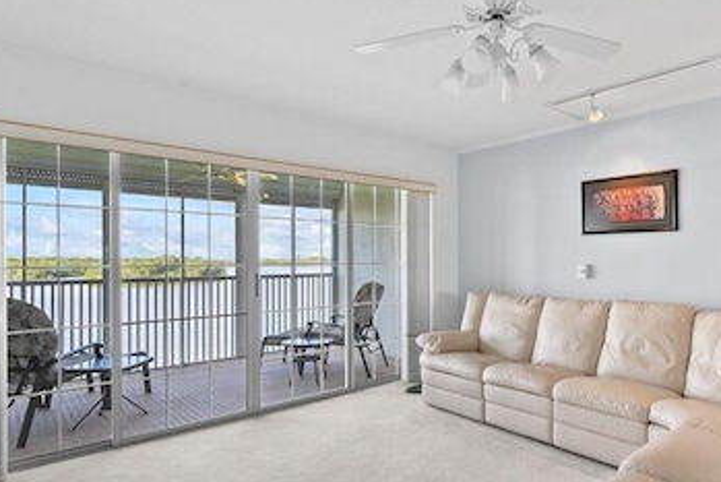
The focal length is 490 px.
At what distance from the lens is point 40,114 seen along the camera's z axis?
3.42 meters

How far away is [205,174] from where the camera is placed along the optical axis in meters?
4.14

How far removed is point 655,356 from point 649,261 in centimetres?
95

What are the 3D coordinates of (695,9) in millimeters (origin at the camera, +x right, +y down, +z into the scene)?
(1701, -1159, 2338)

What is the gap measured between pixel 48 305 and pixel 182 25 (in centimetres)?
207

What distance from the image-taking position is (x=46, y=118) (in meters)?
3.44

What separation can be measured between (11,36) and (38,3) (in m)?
0.57

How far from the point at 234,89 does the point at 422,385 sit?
2.98m

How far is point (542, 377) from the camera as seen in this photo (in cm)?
340

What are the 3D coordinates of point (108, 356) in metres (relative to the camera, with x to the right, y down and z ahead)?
(-1.73, 0.85, 3.74)

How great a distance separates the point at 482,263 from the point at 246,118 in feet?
9.13

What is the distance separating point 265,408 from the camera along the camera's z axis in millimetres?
4293

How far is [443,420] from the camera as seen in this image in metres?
3.90

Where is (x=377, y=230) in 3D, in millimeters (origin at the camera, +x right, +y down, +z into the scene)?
(231, -82, 5181)

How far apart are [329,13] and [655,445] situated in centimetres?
265

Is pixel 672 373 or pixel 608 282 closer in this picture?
pixel 672 373

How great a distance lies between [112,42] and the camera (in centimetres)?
322

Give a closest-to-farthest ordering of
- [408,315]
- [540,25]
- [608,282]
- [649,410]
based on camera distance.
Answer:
[540,25]
[649,410]
[608,282]
[408,315]

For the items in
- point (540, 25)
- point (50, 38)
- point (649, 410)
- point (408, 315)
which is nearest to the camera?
point (540, 25)

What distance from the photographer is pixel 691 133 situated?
3.55 metres

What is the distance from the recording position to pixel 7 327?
10.9 feet

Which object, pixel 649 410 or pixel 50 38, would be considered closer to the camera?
pixel 649 410
